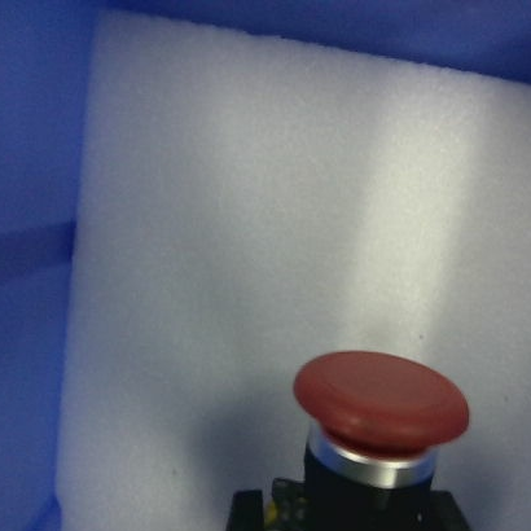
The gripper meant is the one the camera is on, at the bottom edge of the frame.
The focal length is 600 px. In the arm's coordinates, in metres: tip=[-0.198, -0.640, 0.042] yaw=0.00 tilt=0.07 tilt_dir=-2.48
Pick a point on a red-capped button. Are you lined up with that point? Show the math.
Red-capped button: at (380, 404)
Going straight down, the gripper lands at: (342, 527)
Gap right in the picture ≈ 0.008 m
Gap up in the picture ≈ 0.041 m
Picture right, in the arm's axes = (cos(yaw), sin(yaw)) = (cos(0.00), sin(0.00)) = (1.000, 0.000)
Picture up, in the arm's axes = (-sin(yaw), cos(yaw)) = (0.000, 1.000)
Move = gap right × picture right + gap up × picture up = 0.008 × (1.000, 0.000) + 0.041 × (0.000, 1.000) = (0.008, 0.041) m
New position = tip + move = (-0.198, -0.640) + (0.008, 0.041) = (-0.190, -0.599) m
Length of the move = √(0.008² + 0.041²) = 0.042 m
Lined up (within 0.02 m)? 0.042 ≥ 0.02, so no
